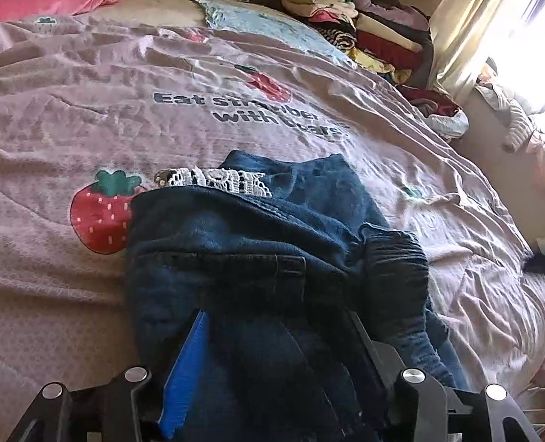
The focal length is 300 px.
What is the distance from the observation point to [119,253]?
0.15 meters

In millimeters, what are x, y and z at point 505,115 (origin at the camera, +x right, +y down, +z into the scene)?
(1354, -657, 1272)

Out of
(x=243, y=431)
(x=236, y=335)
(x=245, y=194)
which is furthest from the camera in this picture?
(x=245, y=194)

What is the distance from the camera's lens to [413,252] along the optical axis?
0.14m

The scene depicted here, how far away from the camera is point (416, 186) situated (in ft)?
1.12

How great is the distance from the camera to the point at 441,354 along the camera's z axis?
0.561ft

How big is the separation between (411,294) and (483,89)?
1997 mm

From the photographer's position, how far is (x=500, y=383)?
7.80 inches

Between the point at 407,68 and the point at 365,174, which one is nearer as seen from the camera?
the point at 365,174

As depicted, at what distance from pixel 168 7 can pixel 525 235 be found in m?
1.94

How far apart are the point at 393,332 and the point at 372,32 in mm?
1908

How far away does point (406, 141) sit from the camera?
0.41 meters

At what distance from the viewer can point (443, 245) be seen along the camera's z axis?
0.876 feet

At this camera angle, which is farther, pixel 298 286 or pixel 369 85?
pixel 369 85

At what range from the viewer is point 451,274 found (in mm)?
247

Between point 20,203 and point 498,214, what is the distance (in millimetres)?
691

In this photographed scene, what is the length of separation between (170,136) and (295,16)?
1.76 m

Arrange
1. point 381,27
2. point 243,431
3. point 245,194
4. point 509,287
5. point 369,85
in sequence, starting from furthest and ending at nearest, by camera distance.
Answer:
1. point 381,27
2. point 369,85
3. point 509,287
4. point 245,194
5. point 243,431

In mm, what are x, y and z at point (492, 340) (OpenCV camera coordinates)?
(217, 112, 216)

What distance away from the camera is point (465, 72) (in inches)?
55.56

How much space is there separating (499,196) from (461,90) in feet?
2.40

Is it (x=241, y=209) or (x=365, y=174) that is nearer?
(x=241, y=209)

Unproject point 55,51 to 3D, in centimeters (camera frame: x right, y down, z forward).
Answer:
(-28.8, -23.6, 27.1)
